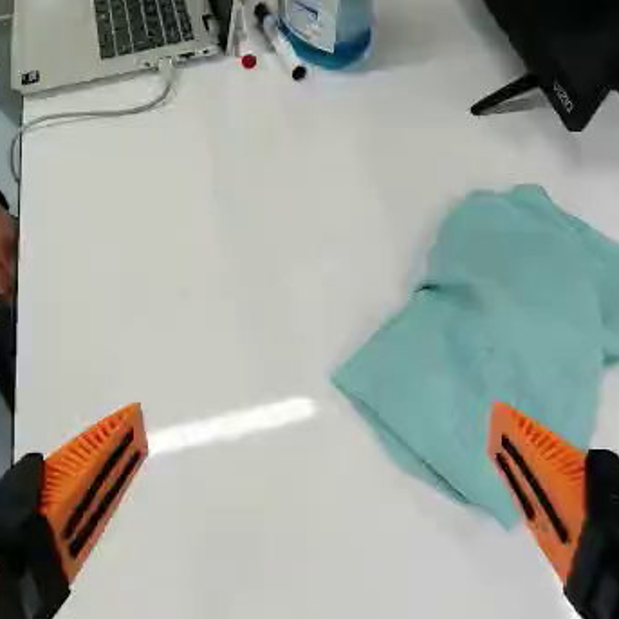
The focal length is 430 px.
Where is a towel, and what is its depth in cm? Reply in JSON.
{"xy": [509, 354], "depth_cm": 30.8}
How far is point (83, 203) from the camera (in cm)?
39.8
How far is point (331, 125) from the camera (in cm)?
42.9
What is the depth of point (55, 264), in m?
0.372
